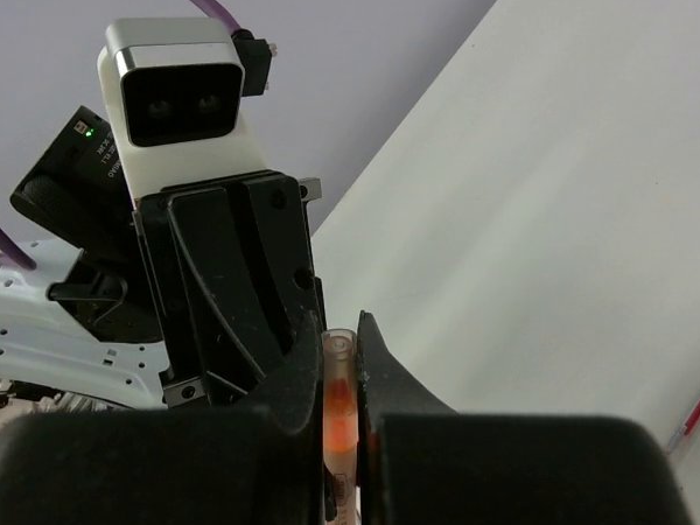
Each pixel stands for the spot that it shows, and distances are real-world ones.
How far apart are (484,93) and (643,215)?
30.1 centimetres

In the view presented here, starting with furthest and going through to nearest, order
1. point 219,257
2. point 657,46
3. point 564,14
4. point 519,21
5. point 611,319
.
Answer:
point 519,21 > point 564,14 > point 657,46 > point 611,319 > point 219,257

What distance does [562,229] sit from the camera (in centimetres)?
39.7

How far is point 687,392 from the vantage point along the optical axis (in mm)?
274

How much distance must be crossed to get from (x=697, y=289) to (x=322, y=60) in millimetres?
573

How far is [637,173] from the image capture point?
1.214 ft

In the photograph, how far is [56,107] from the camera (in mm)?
592

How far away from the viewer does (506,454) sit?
33 mm

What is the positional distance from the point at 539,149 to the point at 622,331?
219 mm

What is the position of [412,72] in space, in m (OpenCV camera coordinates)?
(0.102, -0.310, 0.743)

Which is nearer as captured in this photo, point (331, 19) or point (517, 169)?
point (517, 169)

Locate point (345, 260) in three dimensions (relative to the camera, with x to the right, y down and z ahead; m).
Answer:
(-0.006, -0.002, 0.628)

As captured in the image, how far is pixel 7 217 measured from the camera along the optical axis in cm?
62.5

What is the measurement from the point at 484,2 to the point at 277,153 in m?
0.42

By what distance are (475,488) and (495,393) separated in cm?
36.3

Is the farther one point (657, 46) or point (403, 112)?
point (403, 112)

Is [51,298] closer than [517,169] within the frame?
Yes

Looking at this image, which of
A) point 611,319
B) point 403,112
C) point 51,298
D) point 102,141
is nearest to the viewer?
point 102,141

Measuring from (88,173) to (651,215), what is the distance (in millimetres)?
378

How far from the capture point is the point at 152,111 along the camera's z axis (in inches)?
6.47

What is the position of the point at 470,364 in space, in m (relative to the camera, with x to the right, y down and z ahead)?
(0.105, 0.089, 0.396)

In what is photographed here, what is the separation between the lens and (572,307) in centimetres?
35.5

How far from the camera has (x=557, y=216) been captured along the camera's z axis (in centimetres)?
40.8
